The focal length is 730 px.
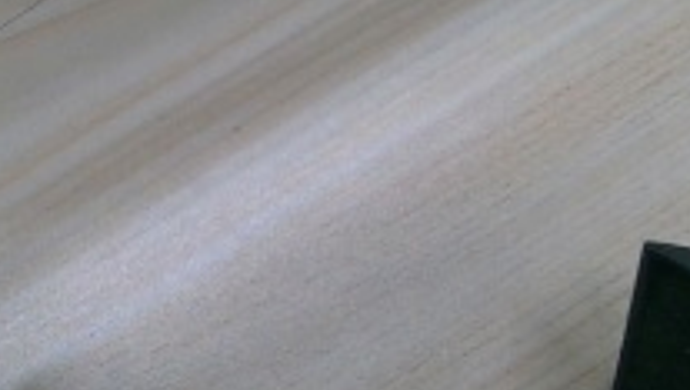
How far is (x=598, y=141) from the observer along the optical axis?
0.507ft

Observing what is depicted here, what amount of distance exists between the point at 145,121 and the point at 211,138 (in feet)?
0.049

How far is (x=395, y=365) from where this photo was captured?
0.128m

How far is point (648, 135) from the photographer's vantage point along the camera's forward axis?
15.6 centimetres

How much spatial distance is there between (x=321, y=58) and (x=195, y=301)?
0.062 meters

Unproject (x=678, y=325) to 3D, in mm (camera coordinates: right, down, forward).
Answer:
(38, 15, 92)

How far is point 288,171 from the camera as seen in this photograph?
14.5 centimetres

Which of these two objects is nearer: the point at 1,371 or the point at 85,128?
the point at 1,371

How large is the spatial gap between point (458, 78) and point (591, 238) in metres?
0.043

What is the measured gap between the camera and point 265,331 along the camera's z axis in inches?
5.04

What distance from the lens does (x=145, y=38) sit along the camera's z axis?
159 mm

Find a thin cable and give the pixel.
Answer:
(31, 15)

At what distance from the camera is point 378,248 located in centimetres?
13.9

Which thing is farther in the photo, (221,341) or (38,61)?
(38,61)

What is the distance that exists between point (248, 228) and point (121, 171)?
0.029 m

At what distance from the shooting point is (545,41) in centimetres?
16.7

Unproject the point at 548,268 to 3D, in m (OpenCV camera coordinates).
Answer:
(0.036, 0.014, 0.139)
